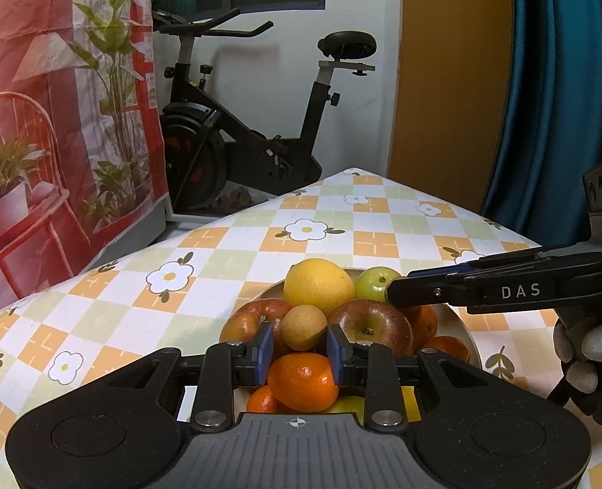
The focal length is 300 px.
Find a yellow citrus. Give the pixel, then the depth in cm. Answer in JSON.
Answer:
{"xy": [319, 285], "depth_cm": 21.7}

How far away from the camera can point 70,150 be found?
63.1cm

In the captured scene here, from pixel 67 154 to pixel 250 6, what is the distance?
109.4 cm

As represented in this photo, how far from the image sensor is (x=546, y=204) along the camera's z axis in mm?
527

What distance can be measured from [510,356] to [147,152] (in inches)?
46.63

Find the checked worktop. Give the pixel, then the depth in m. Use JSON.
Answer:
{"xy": [384, 236], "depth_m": 0.368}

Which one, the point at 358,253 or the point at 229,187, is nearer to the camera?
the point at 358,253

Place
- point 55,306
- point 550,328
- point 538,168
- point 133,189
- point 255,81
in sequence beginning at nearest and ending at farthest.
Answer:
point 550,328 → point 55,306 → point 538,168 → point 133,189 → point 255,81

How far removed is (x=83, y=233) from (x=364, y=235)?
82.1cm

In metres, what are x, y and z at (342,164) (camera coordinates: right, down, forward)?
(0.195, -0.381, 1.383)

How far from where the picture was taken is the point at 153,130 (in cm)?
99.3

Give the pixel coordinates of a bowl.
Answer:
(465, 336)

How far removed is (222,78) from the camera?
1240mm

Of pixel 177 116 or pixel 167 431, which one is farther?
pixel 177 116

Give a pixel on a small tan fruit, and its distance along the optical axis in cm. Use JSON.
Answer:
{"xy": [304, 326], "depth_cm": 15.4}

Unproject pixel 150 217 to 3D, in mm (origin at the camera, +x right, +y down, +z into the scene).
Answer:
(-595, -113, 1079)

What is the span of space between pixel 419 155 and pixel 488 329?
631 mm

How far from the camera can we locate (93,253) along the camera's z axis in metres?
0.782

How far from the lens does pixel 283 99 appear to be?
1.248 m

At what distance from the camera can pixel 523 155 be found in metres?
0.637

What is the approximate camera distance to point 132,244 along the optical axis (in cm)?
98.7
